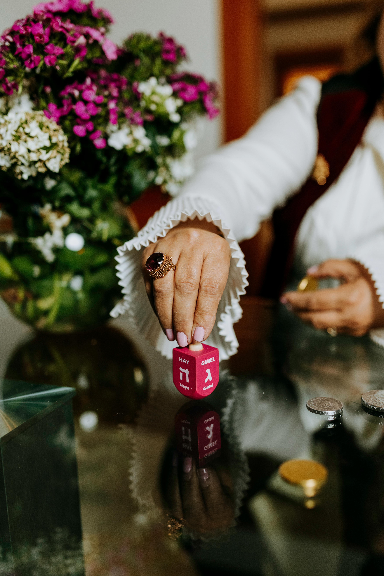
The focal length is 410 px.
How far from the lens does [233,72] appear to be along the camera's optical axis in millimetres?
1382

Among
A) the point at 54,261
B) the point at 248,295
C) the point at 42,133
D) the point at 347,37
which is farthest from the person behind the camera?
the point at 347,37

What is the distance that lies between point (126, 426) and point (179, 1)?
1373 millimetres

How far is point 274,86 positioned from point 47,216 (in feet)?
12.8

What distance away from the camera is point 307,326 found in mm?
680

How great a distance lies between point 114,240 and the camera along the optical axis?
56 centimetres

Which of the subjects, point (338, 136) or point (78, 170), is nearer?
point (78, 170)

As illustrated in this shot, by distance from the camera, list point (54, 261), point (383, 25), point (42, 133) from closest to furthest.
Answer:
point (42, 133) → point (54, 261) → point (383, 25)

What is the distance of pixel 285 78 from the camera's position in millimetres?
3822

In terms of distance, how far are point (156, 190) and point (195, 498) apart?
3.61ft

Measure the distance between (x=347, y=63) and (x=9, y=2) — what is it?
0.81 m

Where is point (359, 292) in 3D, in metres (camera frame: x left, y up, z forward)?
(-0.22, -0.01, 0.54)

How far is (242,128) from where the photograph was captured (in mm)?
1452

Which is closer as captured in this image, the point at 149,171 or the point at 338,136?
the point at 149,171

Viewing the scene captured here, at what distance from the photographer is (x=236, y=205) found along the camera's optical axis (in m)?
0.67

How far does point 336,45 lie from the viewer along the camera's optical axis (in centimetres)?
362

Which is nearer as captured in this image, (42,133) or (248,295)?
(42,133)

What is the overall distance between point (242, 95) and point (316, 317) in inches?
43.7

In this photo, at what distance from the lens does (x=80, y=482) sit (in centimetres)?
32

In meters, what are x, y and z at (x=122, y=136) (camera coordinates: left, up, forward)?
(0.08, 0.18, 0.49)

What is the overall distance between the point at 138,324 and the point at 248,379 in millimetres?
145

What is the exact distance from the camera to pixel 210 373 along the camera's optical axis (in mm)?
393

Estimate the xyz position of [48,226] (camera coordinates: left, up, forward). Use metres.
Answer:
(0.18, 0.08, 0.53)
